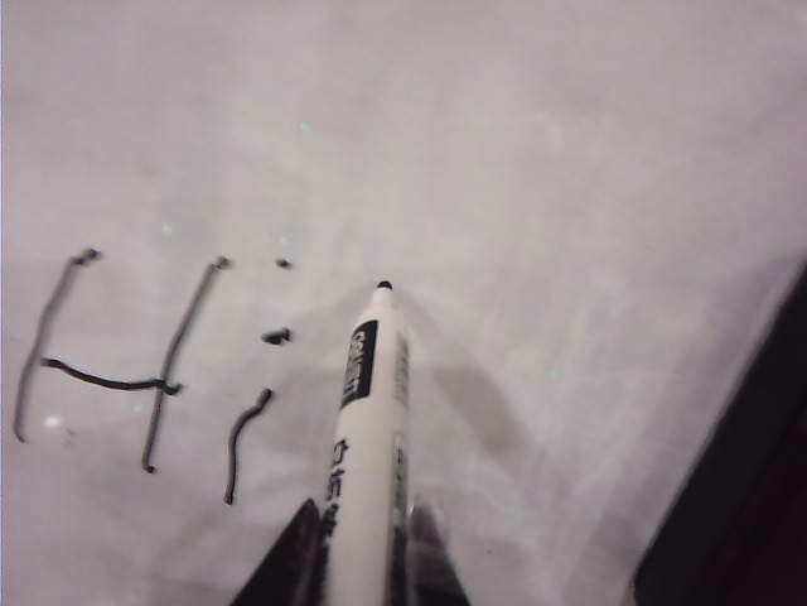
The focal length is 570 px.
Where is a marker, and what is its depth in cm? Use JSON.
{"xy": [366, 486], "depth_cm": 10.0}
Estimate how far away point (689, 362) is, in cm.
16.8
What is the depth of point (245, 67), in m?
0.17
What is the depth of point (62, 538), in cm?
22.2
